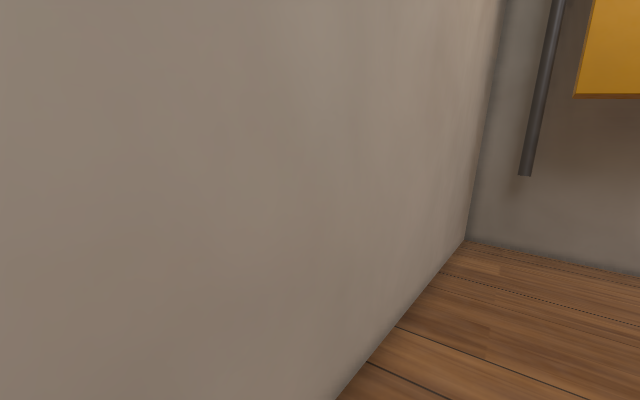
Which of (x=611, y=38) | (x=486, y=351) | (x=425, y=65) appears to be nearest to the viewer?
(x=425, y=65)

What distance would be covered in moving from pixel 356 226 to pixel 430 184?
0.34 meters

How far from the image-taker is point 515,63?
125.1cm

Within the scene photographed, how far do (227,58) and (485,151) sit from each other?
4.500ft

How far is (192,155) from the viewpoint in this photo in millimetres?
164

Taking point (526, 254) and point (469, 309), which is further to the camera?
point (526, 254)

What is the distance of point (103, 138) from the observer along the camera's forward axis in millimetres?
128

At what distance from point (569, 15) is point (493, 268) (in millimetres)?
962

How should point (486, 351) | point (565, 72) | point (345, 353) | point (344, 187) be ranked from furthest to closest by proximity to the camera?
point (565, 72) → point (486, 351) → point (345, 353) → point (344, 187)

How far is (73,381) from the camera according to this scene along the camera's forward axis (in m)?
0.13

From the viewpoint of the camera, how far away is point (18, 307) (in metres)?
0.11

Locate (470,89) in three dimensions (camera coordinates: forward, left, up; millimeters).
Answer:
(869, -409, 300)

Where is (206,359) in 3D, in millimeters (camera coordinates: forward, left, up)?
(197, 70, -98)

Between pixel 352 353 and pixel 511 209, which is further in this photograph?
pixel 511 209

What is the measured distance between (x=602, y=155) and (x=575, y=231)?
28.5cm

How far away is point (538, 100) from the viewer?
1.13m

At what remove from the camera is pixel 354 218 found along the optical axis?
0.35m

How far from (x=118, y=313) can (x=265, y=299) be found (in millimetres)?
108

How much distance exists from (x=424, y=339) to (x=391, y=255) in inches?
7.08

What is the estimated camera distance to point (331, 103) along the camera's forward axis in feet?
0.89

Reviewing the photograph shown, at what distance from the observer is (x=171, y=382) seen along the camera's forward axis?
0.18 metres

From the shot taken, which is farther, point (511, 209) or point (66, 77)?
point (511, 209)

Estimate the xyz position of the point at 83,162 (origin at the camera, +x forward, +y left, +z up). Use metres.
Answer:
(0.123, 0.091, 0.014)
